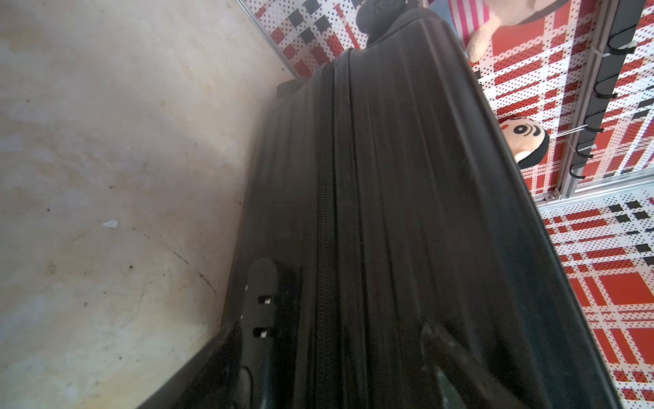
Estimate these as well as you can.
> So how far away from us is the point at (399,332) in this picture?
0.102 meters or so.
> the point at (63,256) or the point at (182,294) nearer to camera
Should be the point at (63,256).
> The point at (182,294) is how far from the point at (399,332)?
It's about 0.151 meters.
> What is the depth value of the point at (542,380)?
Depth: 0.076 meters.
